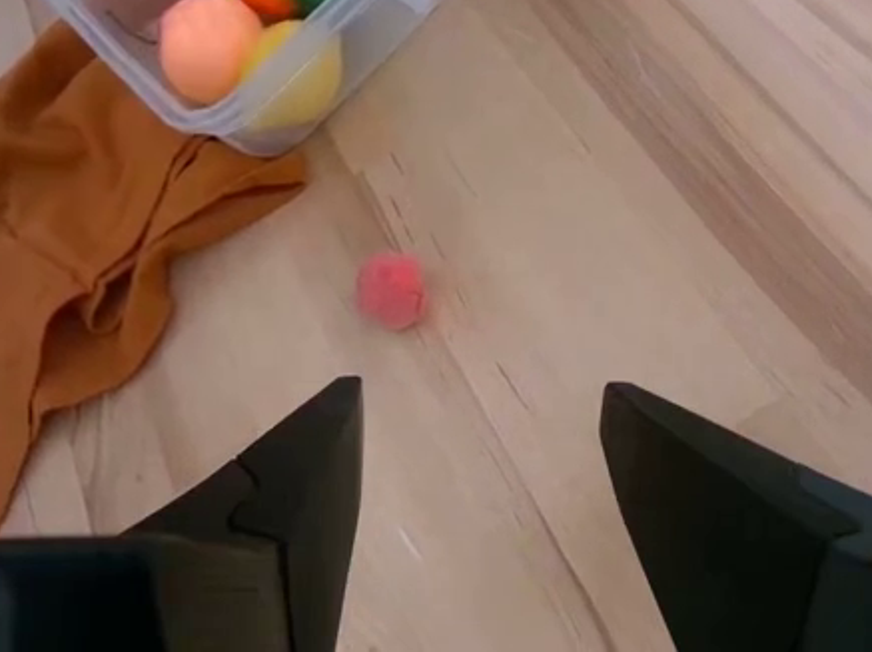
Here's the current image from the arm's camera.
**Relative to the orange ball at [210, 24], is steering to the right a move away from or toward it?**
Away from.

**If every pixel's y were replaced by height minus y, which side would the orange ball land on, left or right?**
Left.

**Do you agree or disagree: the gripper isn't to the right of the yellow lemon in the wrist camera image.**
Disagree.

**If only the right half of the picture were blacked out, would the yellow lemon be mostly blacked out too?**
No.

